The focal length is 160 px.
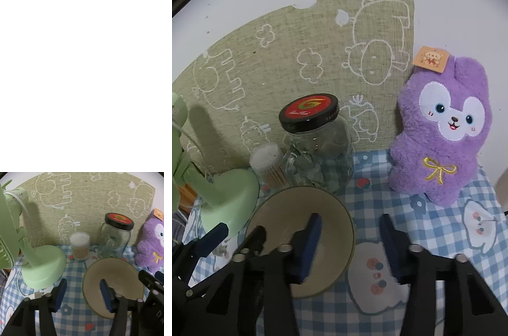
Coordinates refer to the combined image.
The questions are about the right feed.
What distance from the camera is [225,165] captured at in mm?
338

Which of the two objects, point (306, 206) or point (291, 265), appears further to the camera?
point (306, 206)

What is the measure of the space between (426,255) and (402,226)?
0.493 feet

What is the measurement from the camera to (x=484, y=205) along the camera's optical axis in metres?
0.18

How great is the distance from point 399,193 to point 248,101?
0.972 feet

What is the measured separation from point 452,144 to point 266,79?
272 mm

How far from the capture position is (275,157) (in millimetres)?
236

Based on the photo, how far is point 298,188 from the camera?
188 millimetres

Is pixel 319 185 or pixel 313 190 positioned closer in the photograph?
pixel 313 190

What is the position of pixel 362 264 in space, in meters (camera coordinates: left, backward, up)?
(-0.027, -0.176, -0.123)

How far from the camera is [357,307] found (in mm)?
136

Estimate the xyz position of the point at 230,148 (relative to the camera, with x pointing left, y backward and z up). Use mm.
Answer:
(249, -298, 48)

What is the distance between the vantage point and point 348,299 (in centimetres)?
14.6

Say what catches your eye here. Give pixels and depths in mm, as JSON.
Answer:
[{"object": "purple plush", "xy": [441, 144], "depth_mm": 156}]

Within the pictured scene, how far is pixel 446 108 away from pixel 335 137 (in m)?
0.14

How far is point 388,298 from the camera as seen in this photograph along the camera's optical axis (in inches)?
5.38

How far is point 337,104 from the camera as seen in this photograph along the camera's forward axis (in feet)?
0.55

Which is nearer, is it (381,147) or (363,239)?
(363,239)
